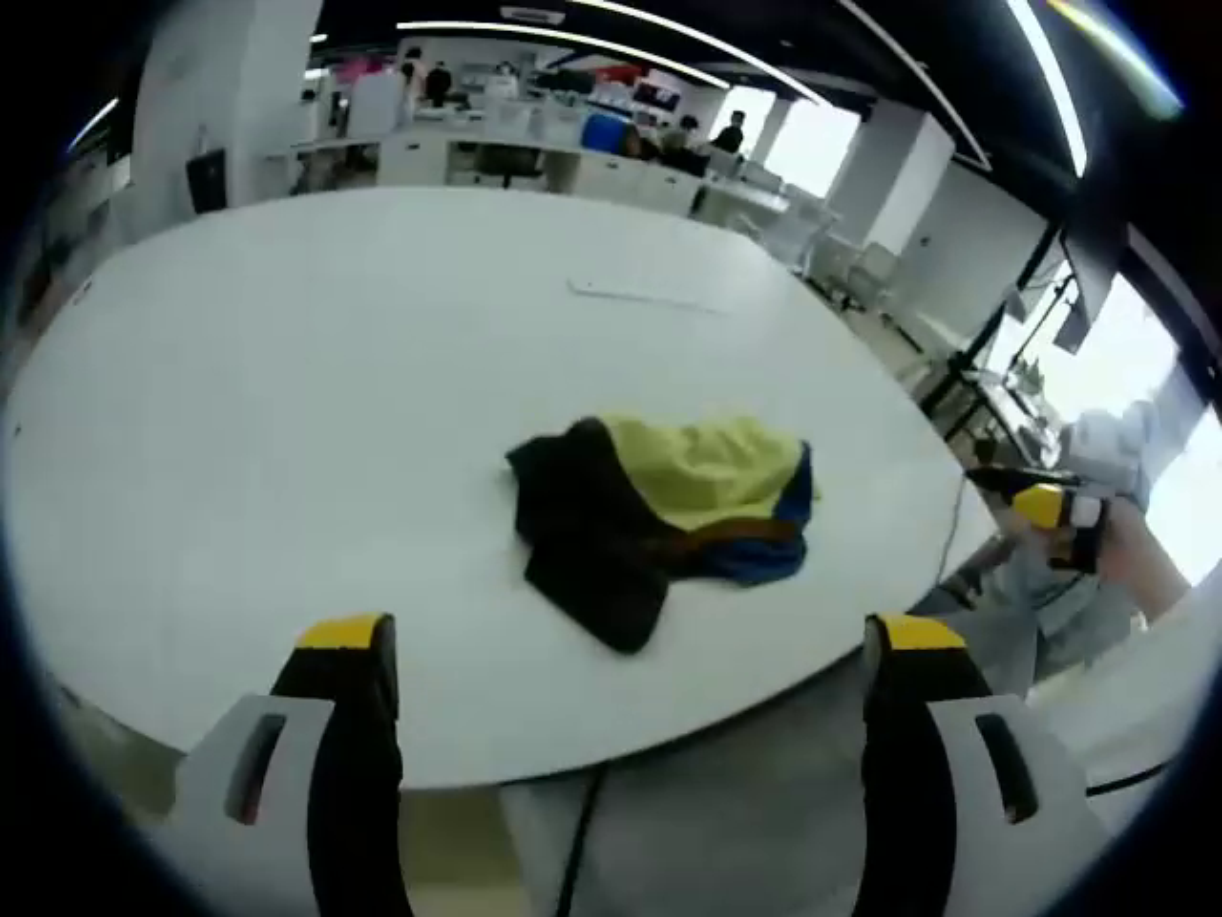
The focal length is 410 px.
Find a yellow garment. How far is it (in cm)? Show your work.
Pixel: (707, 472)
Edges: (699, 526), (700, 425)
Size in the image = sqrt((700 - 699)**2 + (526 - 425)**2) = 101 px
True size ~ 8.6 cm
Distance from the camera = focal length * true size / size in the image = 410 * 8.6 / 101 = 34.9 cm
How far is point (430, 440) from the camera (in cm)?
33.5
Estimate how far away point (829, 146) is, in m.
4.520
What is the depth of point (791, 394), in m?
0.576
